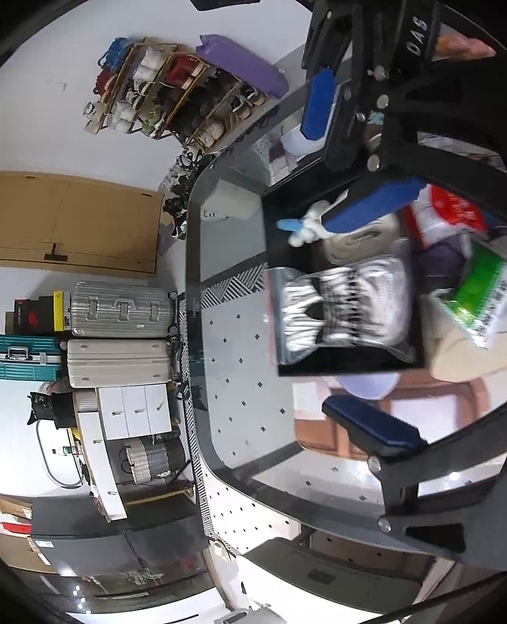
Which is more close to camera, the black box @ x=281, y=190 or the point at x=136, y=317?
The black box @ x=281, y=190

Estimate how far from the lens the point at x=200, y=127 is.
119.4 cm

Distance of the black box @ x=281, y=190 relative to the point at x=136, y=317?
141.6 cm

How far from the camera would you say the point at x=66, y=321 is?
114.0 cm

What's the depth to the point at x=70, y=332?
115.5 cm

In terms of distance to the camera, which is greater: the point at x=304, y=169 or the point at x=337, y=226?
The point at x=304, y=169

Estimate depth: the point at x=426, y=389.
15.7 cm

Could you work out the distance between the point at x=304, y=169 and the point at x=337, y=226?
10.9 cm

